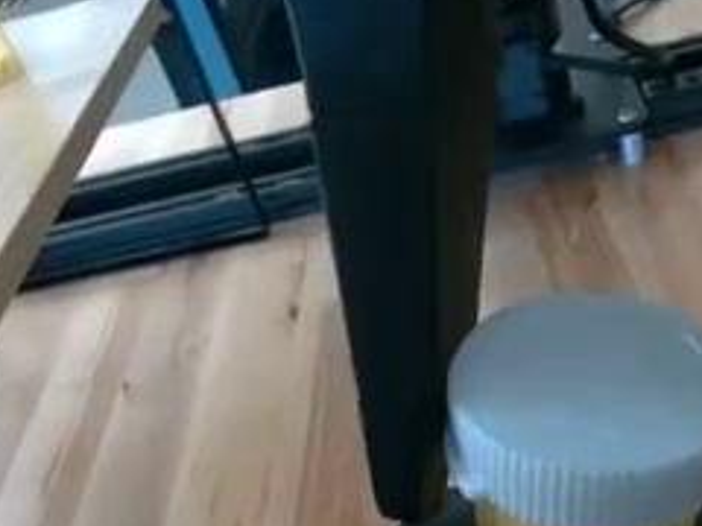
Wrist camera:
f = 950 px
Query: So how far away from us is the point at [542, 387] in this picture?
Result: Around 8.6 cm.
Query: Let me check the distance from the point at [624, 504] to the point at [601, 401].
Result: About 1.0 cm apart.
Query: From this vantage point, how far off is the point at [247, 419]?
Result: It's about 43.5 cm away.
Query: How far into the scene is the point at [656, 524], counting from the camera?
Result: Estimated at 7.9 cm.
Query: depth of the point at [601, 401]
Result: It's 8.3 cm away.
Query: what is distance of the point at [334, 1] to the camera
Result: Roughly 8.0 cm.
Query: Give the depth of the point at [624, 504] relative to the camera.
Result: Roughly 7.7 cm from the viewpoint.
